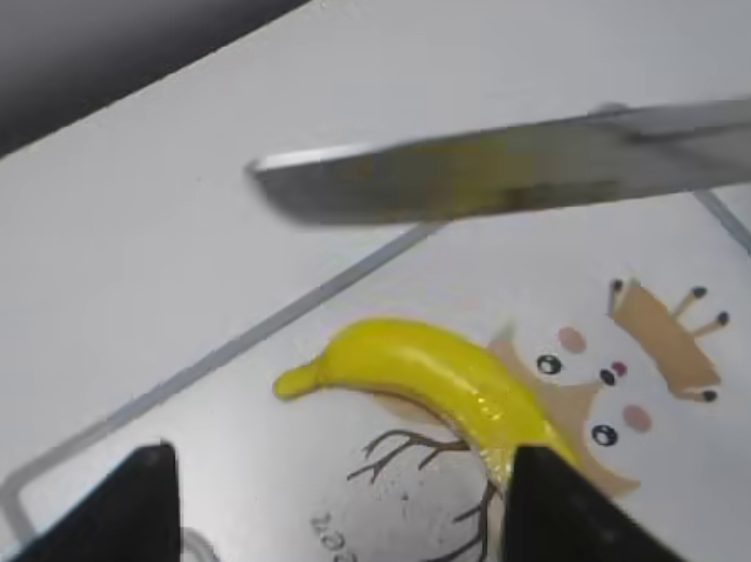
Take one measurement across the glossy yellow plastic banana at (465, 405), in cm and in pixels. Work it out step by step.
True span ~ 11.0 cm
Endpoints: (325, 348), (566, 447)
Span in pixels = sqrt((566 - 325)**2 + (447 - 348)**2) = 261 px
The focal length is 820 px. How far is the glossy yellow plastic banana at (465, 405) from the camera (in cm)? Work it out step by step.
Depth = focal length * true span / span in pixels = 820 * 11.0 / 261 = 34.6 cm
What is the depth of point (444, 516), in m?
0.36
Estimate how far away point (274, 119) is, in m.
0.43
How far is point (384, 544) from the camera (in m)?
0.36
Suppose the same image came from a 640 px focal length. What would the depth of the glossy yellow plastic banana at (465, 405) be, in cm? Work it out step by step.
Depth = focal length * true span / span in pixels = 640 * 11.0 / 261 = 27.0 cm
